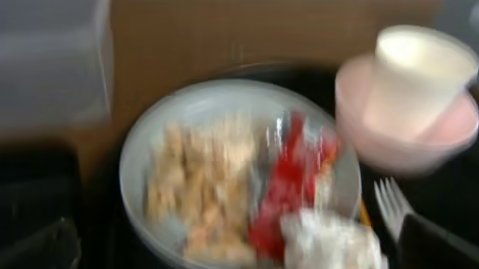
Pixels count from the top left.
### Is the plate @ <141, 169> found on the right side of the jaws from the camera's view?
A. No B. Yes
A. No

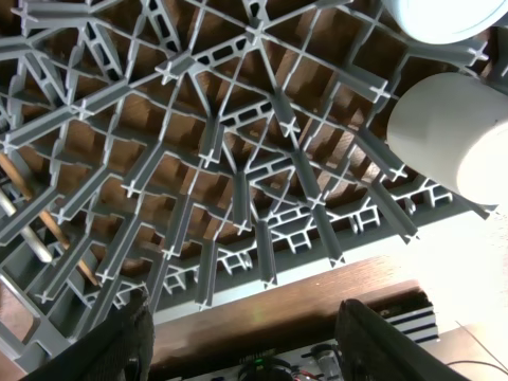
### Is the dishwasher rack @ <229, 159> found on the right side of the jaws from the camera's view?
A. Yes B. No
B. No

